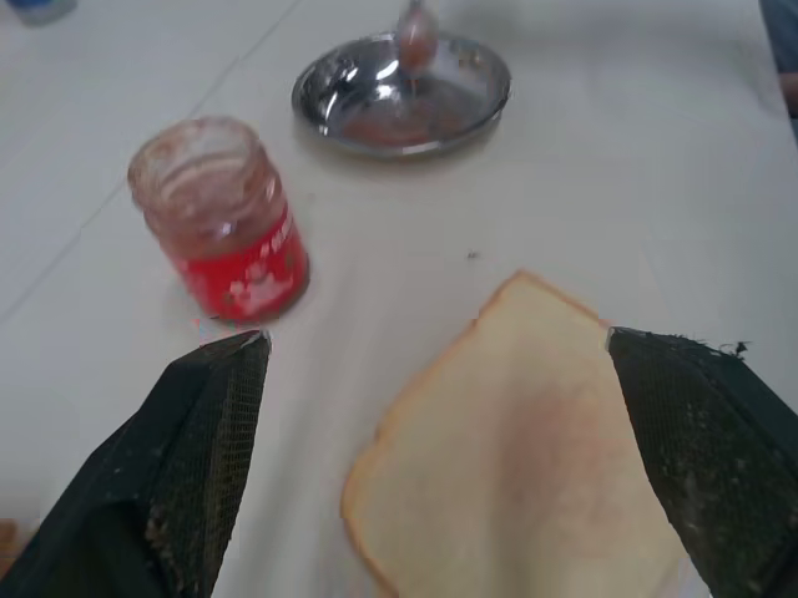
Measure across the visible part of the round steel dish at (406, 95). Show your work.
True size ≈ 13.8 cm
Edge pixels: (292, 95), (508, 95)
Size in the image = 508 − 292 = 216 px
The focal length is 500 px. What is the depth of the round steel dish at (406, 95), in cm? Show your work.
Distance = focal length × true size / size in the image = 500 × 13.8 / 216 = 31.9 cm
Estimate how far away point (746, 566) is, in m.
0.06
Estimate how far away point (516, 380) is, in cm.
19.4
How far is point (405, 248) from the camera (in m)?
0.26
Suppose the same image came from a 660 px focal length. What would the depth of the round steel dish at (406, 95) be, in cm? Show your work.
Distance = focal length × true size / size in the image = 660 × 13.8 / 216 = 42.2 cm
